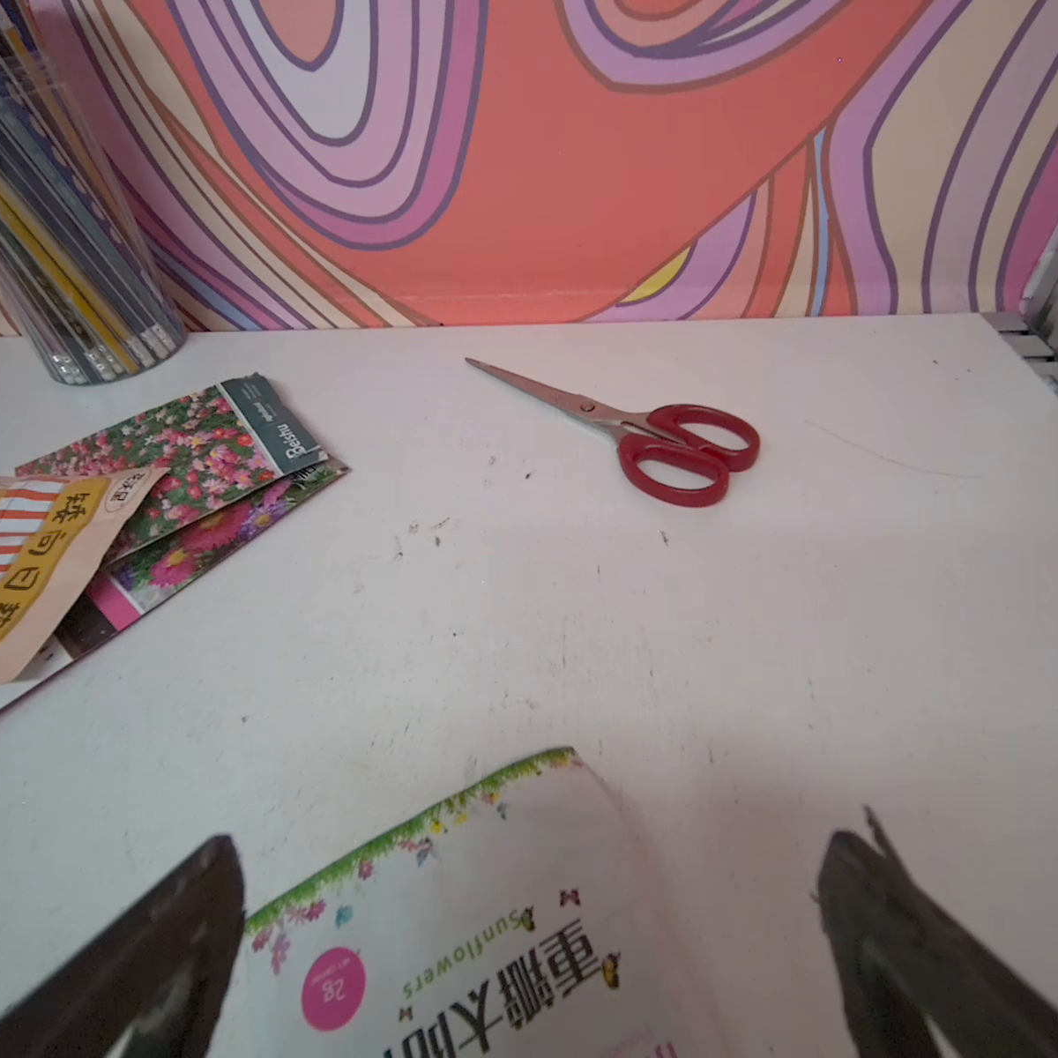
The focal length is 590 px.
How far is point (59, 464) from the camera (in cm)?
31.5
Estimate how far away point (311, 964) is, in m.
0.153
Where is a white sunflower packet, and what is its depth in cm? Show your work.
Position in the image: (498, 915)
Edges: (270, 902), (662, 902)
Size in pixels = 662 - 270 = 392 px
Real size ≈ 10.8 cm
Depth = focal length · real size / size in pixels = 590 · 10.8 / 392 = 16.3 cm
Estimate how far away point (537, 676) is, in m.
0.210
